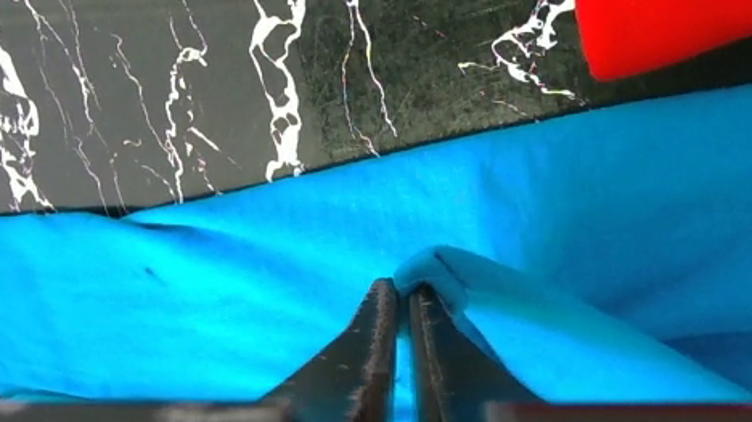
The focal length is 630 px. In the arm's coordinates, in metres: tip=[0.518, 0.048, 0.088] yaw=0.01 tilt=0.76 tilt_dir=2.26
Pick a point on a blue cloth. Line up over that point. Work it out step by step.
Blue cloth: at (698, 247)
Where the gripper would land: (507, 217)
Offset right in the image ≈ 0.057 m
Offset up in the image ≈ -0.001 m
Image right, in the arm's axes = (cos(yaw), sin(yaw)) = (cos(0.01), sin(0.01)) = (1.000, 0.010)
Image up, in the arm's axes = (-sin(yaw), cos(yaw)) = (-0.010, 1.000)
Move = offset right · image right + offset up · image up = 0.057 · (1.000, 0.010) + (-0.001) · (-0.010, 1.000) = (0.057, 0.000) m
New position = tip + move = (0.518, 0.048) + (0.057, 0.000) = (0.575, 0.048) m
Length of the move = √(0.057² + 0.000²) = 0.057 m
Already lined up (within 0.02 m)? 0.057 ≥ 0.02, so no
